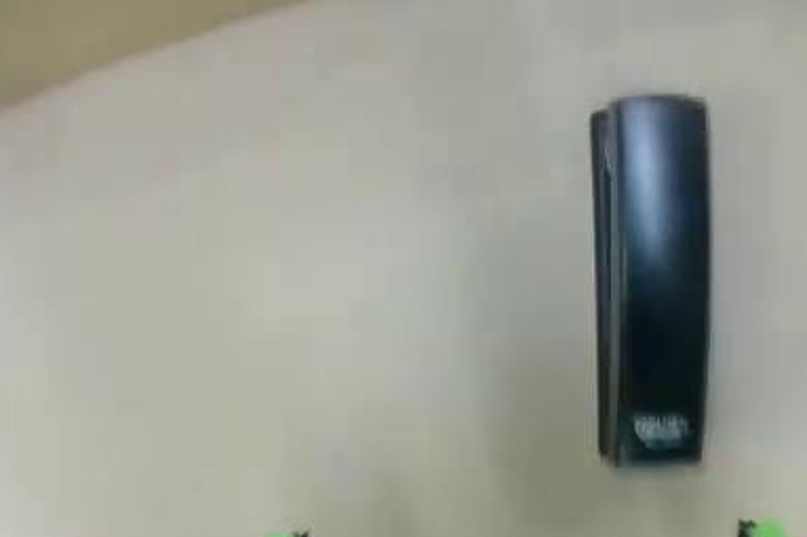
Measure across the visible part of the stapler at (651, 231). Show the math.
True size ≈ 11.0 cm
Edge pixels: (648, 95), (657, 466)
Size in pixels = √((657 − 648)² + (466 − 95)²) = 371 px
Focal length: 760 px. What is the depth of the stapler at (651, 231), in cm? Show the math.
Distance = focal length × true size ÷ size in pixels = 760 × 11.0 ÷ 371 = 22.5 cm
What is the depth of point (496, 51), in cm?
25.8
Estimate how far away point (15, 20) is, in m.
0.207
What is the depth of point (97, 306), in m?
0.268
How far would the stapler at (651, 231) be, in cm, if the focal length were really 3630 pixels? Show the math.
Distance = focal length × true size ÷ size in pixels = 3630 × 11.0 ÷ 371 = 107.6 cm
